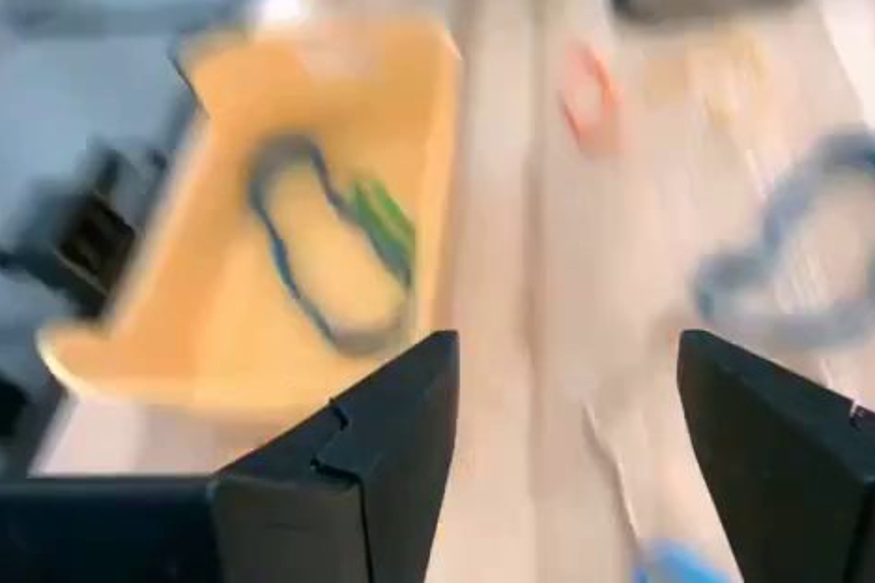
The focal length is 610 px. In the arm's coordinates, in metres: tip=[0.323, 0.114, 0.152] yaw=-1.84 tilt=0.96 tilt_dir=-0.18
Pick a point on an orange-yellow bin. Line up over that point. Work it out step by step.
Orange-yellow bin: pixel (208, 346)
Spot straight below the gripper: (585, 518)
Gap right in the image ≈ -0.180 m
Gap up in the image ≈ 0.080 m
Image right, in the arm's axes = (cos(yaw), sin(yaw)) = (cos(-1.84), sin(-1.84)) = (-0.266, -0.964)
Image up, in the arm's axes = (-sin(yaw), cos(yaw)) = (0.964, -0.266)
Move = gap right × image right + gap up × image up = -0.180 × (-0.266, -0.964) + 0.080 × (0.964, -0.266) = (0.125, 0.152) m
New position = tip + move = (0.323, 0.114) + (0.125, 0.152) = (0.448, 0.266) m
Distance to move = √(0.125² + 0.152²) = 0.197 m
Already lined up (within 0.02 m)? 0.197 ≥ 0.02, so no
